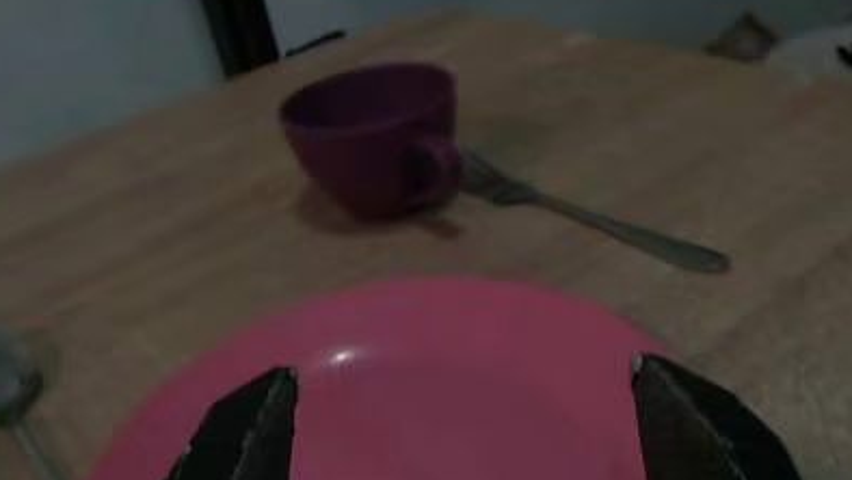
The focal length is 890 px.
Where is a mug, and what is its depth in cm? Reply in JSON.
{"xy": [411, 163], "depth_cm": 44.2}
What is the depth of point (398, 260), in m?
0.44
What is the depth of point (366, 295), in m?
0.39
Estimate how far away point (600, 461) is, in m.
0.29
